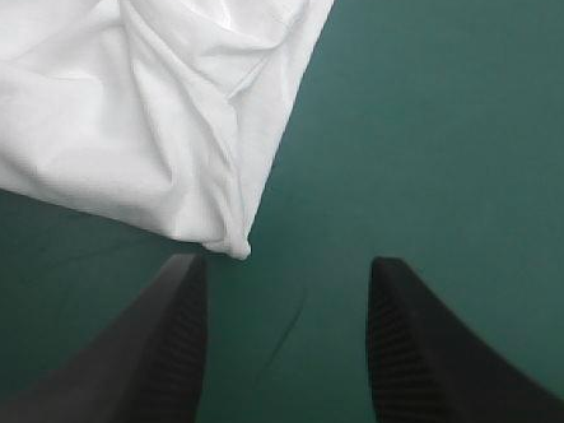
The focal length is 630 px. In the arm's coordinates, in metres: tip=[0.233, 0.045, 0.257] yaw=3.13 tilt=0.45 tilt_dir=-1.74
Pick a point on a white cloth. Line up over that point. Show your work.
White cloth: at (97, 26)
Going straight down, the gripper lands at: (254, 232)
Gap right in the picture ~ -0.075 m
Gap up in the picture ~ 0.094 m
Picture right, in the arm's axes = (cos(yaw), sin(yaw)) = (cos(3.13), sin(3.13)) = (-1.000, 0.012)
Picture up, in the arm's axes = (-sin(yaw), cos(yaw)) = (-0.012, -1.000)
Move = gap right * picture right + gap up * picture up = -0.075 * (-1.000, 0.012) + 0.094 * (-0.012, -1.000) = (0.074, -0.095) m
New position = tip + move = (0.233, 0.045) + (0.074, -0.095) = (0.307, -0.050) m
Length of the move = sqrt(0.074**2 + (-0.095)**2) = 0.120 m
Lined up to begin with (within 0.02 m)? 0.120 >= 0.02, so no
